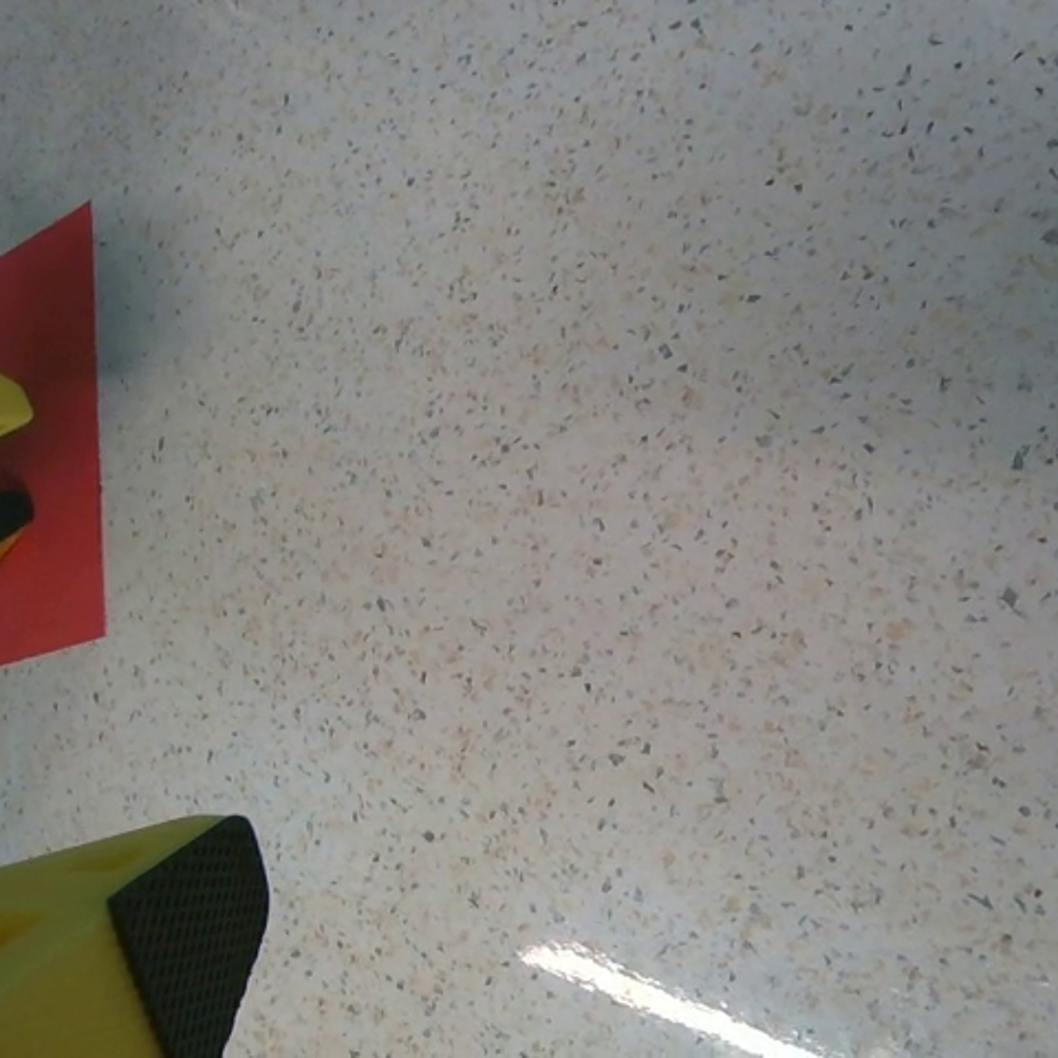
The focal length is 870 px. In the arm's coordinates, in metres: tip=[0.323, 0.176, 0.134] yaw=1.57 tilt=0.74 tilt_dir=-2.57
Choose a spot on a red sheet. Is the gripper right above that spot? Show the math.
Red sheet: at (25, 309)
Where the gripper would land: (900, 749)
Gap right in the image ≈ -0.383 m
Gap up in the image ≈ 0.182 m
Image right, in the arm's axes = (cos(yaw), sin(yaw)) = (cos(1.57), sin(1.57)) = (0.001, 1.000)
Image up, in the arm's axes = (-sin(yaw), cos(yaw)) = (-1.000, 0.001)
Move = gap right * image right + gap up * image up = -0.383 * (0.001, 1.000) + 0.182 * (-1.000, 0.001) = (-0.182, -0.383) m
Goal = tip + move = (0.323, 0.176) + (-0.182, -0.383) = (0.141, -0.207) m
Distance to move = sqrt((-0.182)^2 + (-0.383)^2) = 0.424 m
Lined up (within 0.02 m)? 0.424 >= 0.02, so no
